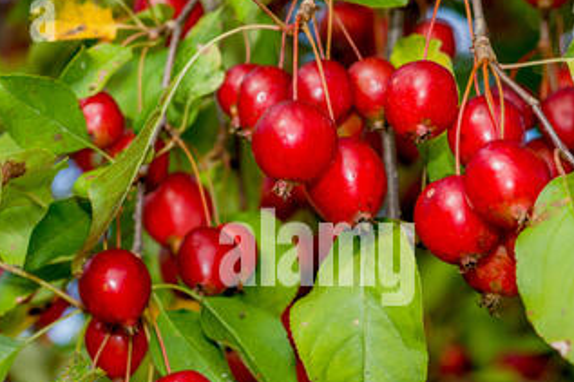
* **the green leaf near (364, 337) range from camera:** 39 centimeters
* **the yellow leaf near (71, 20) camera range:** 46 centimeters
